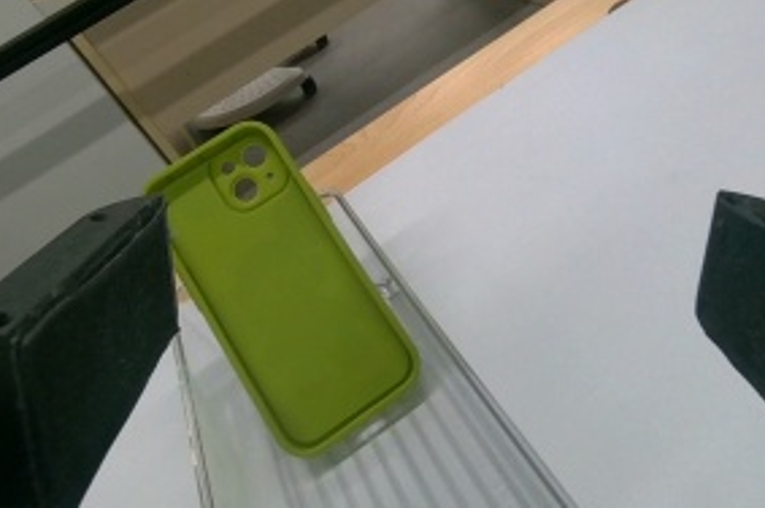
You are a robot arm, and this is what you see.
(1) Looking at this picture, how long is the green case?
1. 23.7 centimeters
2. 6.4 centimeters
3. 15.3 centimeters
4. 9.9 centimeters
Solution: 3
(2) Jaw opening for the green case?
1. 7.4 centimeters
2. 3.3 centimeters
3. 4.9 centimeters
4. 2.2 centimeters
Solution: 1
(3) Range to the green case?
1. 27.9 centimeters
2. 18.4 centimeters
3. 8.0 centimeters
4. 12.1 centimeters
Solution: 1
